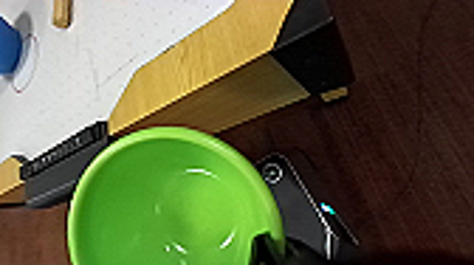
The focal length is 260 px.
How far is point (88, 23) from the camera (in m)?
0.41
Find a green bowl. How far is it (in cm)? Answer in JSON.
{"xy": [170, 204], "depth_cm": 17.8}
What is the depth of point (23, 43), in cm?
55.8
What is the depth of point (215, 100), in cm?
27.6
